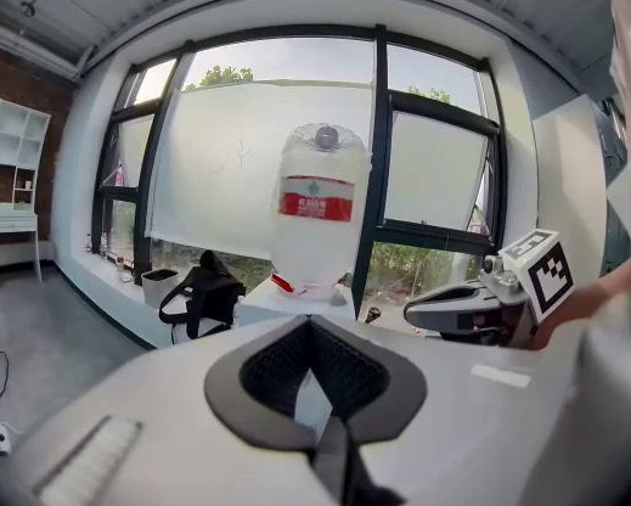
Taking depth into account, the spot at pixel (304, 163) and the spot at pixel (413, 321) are 388 mm apart.
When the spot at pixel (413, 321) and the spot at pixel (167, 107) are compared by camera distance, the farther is the spot at pixel (167, 107).
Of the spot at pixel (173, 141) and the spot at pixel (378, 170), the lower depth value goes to the spot at pixel (378, 170).
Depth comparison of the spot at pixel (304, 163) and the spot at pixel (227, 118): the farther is the spot at pixel (227, 118).
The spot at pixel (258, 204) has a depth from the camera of 1119 mm.
